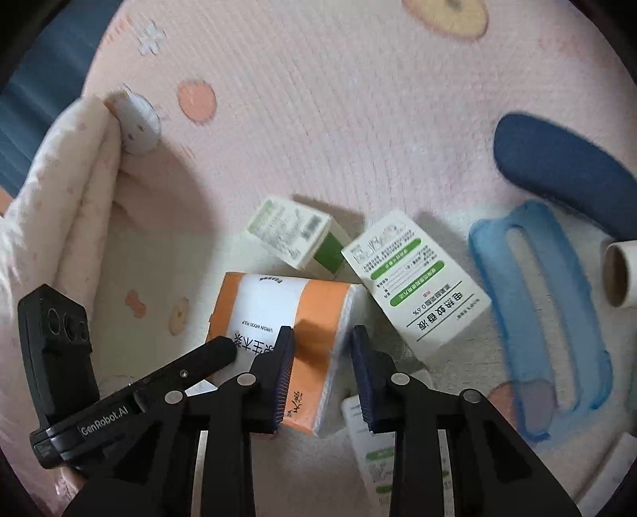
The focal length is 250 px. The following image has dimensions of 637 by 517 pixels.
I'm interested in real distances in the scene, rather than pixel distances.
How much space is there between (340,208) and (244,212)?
0.394 ft

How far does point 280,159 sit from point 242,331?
15.5cm

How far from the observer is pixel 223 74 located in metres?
0.157

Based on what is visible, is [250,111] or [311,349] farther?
[250,111]

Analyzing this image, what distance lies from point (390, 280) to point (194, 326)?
0.267m

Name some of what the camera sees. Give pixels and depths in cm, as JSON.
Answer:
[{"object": "pink quilted bed cover", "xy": [319, 100], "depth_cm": 15.8}]

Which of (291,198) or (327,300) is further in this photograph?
(291,198)

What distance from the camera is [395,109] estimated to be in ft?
0.477

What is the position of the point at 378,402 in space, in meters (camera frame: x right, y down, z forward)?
(0.019, 0.045, 0.070)

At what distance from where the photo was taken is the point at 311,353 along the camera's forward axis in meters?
0.120

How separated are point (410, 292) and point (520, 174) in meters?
0.114

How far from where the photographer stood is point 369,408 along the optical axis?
0.071m

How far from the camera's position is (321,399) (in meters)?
0.110

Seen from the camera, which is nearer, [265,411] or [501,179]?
[265,411]

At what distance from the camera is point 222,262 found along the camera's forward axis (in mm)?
305

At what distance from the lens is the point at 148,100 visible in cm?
18.5

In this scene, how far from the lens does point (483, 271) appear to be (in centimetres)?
13.4

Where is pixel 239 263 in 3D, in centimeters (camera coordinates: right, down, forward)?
(-9.7, -0.4, 28.6)
